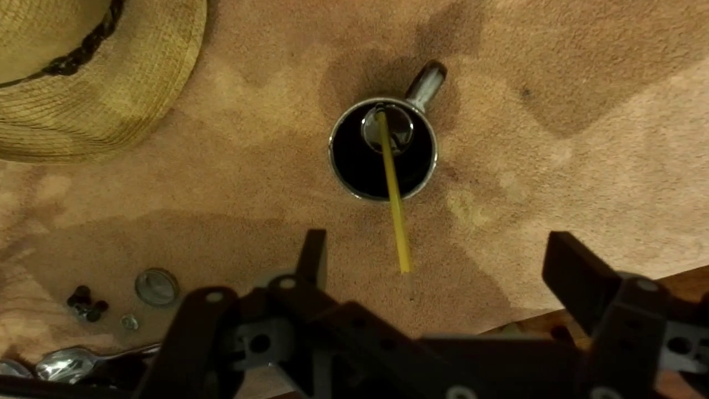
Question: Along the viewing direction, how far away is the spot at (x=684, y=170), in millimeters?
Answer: 338 mm.

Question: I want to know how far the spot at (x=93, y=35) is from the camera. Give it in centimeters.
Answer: 32.4 cm or so.

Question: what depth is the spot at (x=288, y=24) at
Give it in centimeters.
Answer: It's about 33.5 cm away.

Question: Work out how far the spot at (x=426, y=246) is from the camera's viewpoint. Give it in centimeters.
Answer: I'd say 38.8 cm.

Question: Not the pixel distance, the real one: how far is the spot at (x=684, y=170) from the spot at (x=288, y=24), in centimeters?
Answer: Straight line: 35.0 cm.

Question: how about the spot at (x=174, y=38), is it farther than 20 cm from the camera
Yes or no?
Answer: yes

